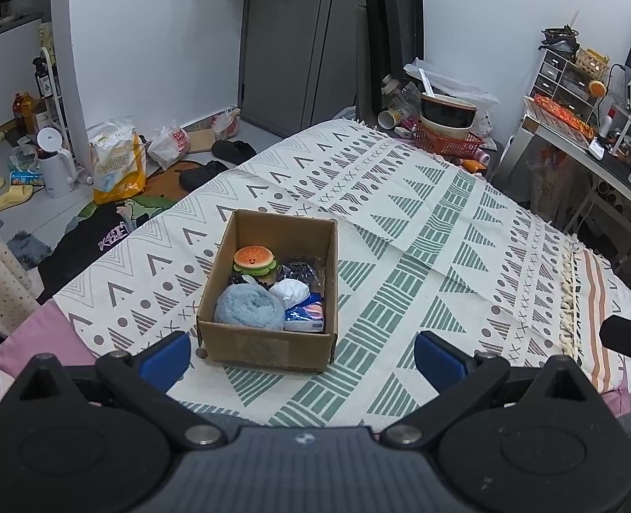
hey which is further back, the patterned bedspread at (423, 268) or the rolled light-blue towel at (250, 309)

The patterned bedspread is farther.

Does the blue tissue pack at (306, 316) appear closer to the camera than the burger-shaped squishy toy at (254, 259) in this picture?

yes

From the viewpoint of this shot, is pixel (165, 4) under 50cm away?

no

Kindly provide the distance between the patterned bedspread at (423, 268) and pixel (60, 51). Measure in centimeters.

Roughly 147.7cm.

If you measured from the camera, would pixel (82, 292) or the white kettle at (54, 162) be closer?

Closer: pixel (82, 292)

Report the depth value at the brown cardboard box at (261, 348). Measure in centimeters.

Approximately 37.4cm.

